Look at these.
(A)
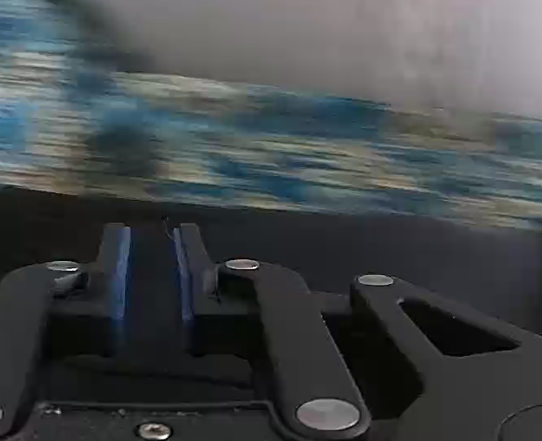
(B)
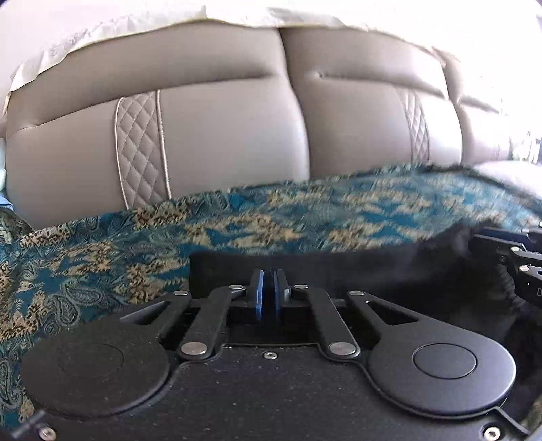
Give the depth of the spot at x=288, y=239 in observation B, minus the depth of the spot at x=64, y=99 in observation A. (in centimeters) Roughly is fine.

-12

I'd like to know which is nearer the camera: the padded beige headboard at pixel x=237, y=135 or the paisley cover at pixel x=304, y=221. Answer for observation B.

paisley cover

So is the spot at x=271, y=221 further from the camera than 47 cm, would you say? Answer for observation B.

No.

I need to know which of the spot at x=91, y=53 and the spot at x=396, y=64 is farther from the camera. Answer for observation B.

spot at x=396, y=64

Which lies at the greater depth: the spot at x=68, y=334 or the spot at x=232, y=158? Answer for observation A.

spot at x=232, y=158

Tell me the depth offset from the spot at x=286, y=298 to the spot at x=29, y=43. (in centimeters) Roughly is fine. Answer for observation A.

28

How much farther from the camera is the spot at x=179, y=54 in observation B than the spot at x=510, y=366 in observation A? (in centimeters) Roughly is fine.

33

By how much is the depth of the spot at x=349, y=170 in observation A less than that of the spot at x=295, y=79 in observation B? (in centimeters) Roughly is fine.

9

